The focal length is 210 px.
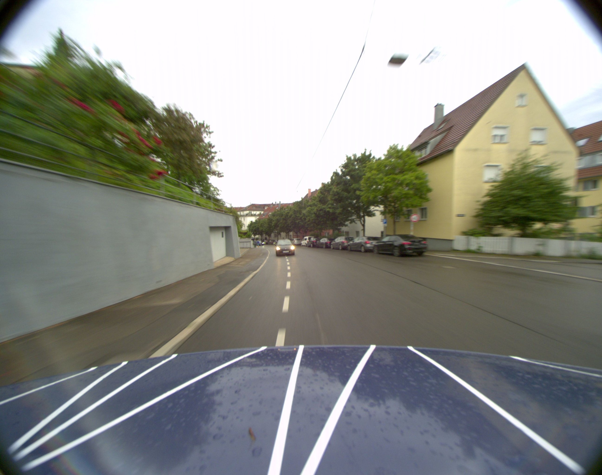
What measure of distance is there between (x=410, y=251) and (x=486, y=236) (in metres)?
5.40

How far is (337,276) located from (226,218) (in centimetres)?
933

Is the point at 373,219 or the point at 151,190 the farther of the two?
the point at 373,219

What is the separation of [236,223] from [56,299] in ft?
44.5

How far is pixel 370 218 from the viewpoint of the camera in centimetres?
3139

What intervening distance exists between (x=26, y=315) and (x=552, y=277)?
13276 millimetres

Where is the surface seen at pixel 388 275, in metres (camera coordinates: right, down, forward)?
(3.26, 1.35, 7.95)

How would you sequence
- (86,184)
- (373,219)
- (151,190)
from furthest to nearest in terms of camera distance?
(373,219) > (151,190) > (86,184)

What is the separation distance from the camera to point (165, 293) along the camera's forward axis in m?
6.41

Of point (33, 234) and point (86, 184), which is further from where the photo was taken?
point (86, 184)

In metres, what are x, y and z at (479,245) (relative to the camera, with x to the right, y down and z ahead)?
(11.53, 0.40, 13.75)

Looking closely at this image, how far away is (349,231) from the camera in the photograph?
35719mm

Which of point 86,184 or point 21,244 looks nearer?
point 21,244

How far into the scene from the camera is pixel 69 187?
4180 mm

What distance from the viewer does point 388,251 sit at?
14.4m

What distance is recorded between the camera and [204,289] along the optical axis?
6.85m

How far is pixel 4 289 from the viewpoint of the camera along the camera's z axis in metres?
3.14

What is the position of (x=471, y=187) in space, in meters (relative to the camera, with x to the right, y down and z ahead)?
(12.36, -3.85, 15.40)

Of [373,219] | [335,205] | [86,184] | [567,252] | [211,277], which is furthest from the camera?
[373,219]

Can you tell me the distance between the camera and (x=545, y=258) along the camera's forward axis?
12638mm

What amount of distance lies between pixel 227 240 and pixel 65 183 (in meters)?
11.5

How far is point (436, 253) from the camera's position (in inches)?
599

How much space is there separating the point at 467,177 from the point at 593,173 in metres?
18.6
